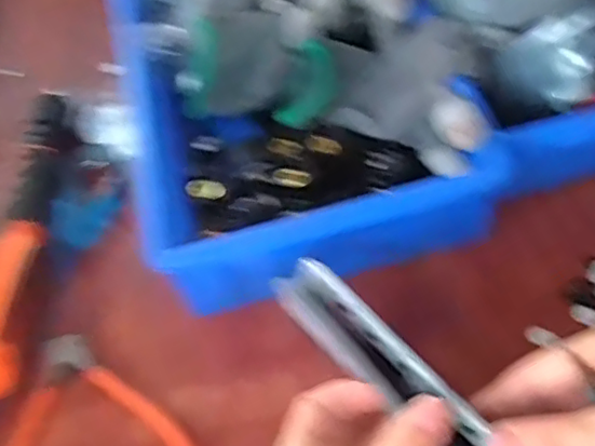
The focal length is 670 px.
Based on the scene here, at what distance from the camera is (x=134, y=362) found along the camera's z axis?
41.1cm

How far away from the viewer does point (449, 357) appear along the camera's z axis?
40.5 cm

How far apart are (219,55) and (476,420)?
11.70 inches

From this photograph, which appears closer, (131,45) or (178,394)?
(178,394)

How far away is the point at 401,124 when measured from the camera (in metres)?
0.413

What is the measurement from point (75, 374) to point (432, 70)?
28.3cm

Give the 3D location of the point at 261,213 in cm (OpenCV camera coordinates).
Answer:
(-2.3, -0.6, 42.8)

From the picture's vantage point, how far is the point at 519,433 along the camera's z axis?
27.1 cm

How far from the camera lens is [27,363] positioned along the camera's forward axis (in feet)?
1.328

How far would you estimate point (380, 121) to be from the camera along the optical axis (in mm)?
423

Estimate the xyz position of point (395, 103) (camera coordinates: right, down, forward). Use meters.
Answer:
(0.062, -0.075, 0.418)

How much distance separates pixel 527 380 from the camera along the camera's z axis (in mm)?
299

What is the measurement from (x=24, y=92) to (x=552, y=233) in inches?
17.43

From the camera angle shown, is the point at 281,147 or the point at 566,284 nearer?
the point at 566,284

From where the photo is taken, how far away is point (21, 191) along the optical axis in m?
0.451

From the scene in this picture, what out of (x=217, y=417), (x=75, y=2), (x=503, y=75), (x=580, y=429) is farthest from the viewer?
(x=75, y=2)

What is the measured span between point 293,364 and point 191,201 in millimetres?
121

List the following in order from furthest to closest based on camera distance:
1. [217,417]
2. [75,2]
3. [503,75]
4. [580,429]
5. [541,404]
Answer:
[75,2]
[503,75]
[217,417]
[541,404]
[580,429]

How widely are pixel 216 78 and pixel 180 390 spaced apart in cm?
21.3

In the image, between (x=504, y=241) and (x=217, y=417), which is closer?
(x=217, y=417)

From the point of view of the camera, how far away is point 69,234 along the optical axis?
17.76 inches

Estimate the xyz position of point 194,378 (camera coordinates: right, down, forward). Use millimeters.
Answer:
(-62, 94, 402)

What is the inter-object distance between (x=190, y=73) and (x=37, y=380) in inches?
9.07
